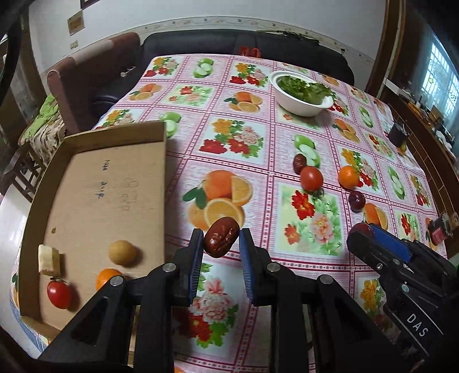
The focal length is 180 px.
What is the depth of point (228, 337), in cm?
12.2
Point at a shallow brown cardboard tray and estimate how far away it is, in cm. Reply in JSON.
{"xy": [99, 193], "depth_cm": 19.8}
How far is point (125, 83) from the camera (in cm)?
101.8
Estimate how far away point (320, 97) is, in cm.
29.8
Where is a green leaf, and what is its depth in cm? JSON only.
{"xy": [201, 198], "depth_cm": 21.0}
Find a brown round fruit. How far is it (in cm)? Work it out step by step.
Position in the image: (222, 235)
Opposite edges: (209, 228), (232, 244)
Apparent span = √((232 - 209)² + (244 - 228)²) = 28 px
Actual span ≈ 1.9 cm
Depth = focal length × actual span / apparent span = 180 × 1.9 / 28 = 12.2 cm
